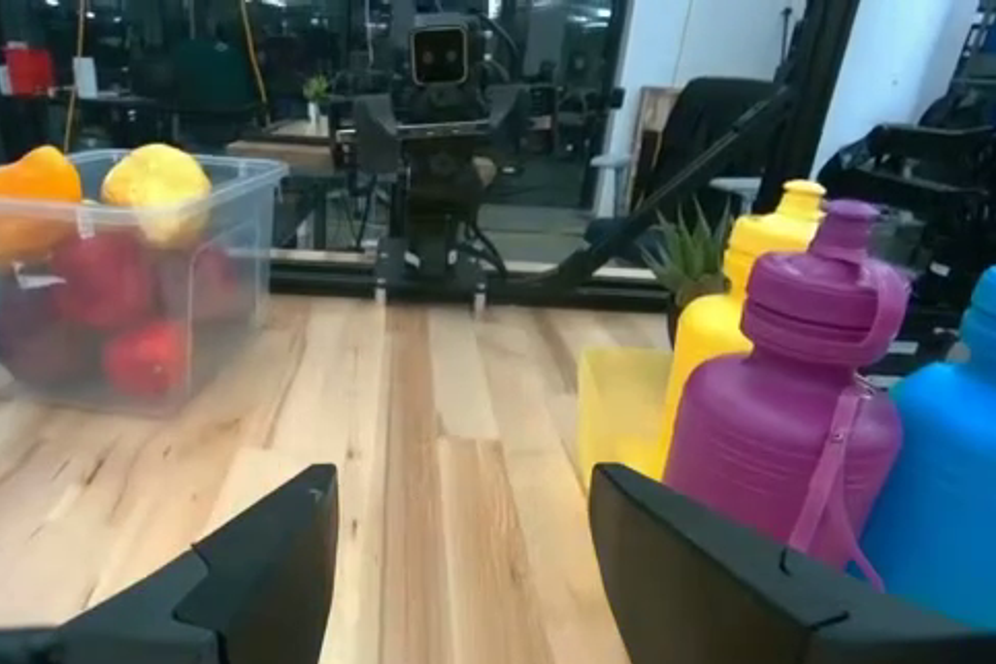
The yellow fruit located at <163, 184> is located 38.0 centimetres from the end effector's fingertips.
